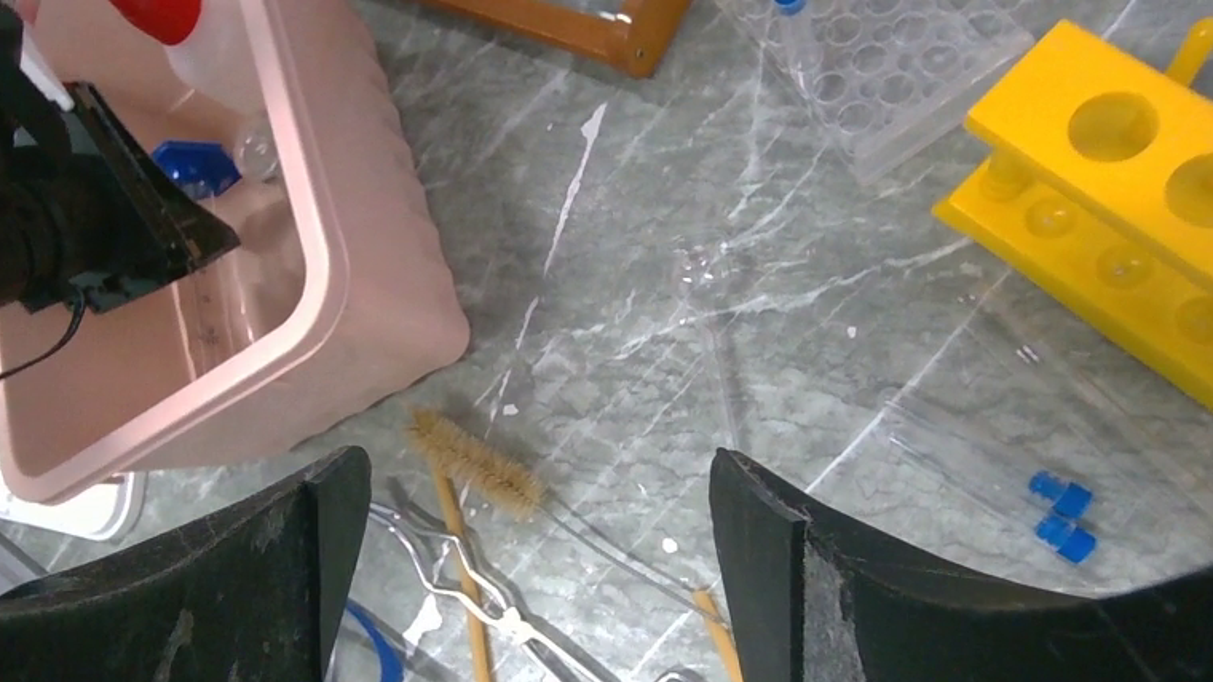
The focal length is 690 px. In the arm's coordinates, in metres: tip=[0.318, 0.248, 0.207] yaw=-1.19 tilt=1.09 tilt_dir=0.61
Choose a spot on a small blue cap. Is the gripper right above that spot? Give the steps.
Small blue cap: pixel (197, 166)
Where the gripper would land: (727, 485)
Gap right in the image ≈ -0.299 m
Gap up in the image ≈ 0.193 m
Image right, in the arm's axes = (cos(yaw), sin(yaw)) = (cos(-1.19), sin(-1.19)) = (0.372, -0.928)
Image up, in the arm's axes = (-sin(yaw), cos(yaw)) = (0.928, 0.372)
Move = gap right * image right + gap up * image up = -0.299 * (0.372, -0.928) + 0.193 * (0.928, 0.372) = (0.068, 0.349) m
New position = tip + move = (0.318, 0.248) + (0.068, 0.349) = (0.386, 0.597) m
Distance to move = sqrt(0.068^2 + 0.349^2) = 0.356 m
Lined up (within 0.02 m)? 0.356 >= 0.02, so no
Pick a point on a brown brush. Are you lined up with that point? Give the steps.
Brown brush: pixel (450, 448)
Where the gripper would land: (727, 485)
Gap right in the image ≈ -0.140 m
Gap up in the image ≈ 0.021 m
Image right, in the arm's axes = (cos(yaw), sin(yaw)) = (cos(-1.19), sin(-1.19)) = (0.372, -0.928)
Image up, in the arm's axes = (-sin(yaw), cos(yaw)) = (0.928, 0.372)
Move = gap right * image right + gap up * image up = -0.140 * (0.372, -0.928) + 0.021 * (0.928, 0.372) = (-0.033, 0.138) m
New position = tip + move = (0.318, 0.248) + (-0.033, 0.138) = (0.285, 0.386) m
Distance to move = sqrt((-0.033)^2 + 0.138^2) = 0.142 m
Lined up (within 0.02 m)? 0.142 >= 0.02, so no
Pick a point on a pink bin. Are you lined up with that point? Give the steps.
Pink bin: pixel (339, 283)
Where the gripper would land: (727, 485)
Gap right in the image ≈ -0.113 m
Gap up in the image ≈ 0.073 m
Image right, in the arm's axes = (cos(yaw), sin(yaw)) = (cos(-1.19), sin(-1.19)) = (0.372, -0.928)
Image up, in the arm's axes = (-sin(yaw), cos(yaw)) = (0.928, 0.372)
Move = gap right * image right + gap up * image up = -0.113 * (0.372, -0.928) + 0.073 * (0.928, 0.372) = (0.026, 0.132) m
New position = tip + move = (0.318, 0.248) + (0.026, 0.132) = (0.344, 0.380) m
Distance to move = sqrt(0.026^2 + 0.132^2) = 0.135 m
Lined up (within 0.02 m)? 0.135 >= 0.02, so no
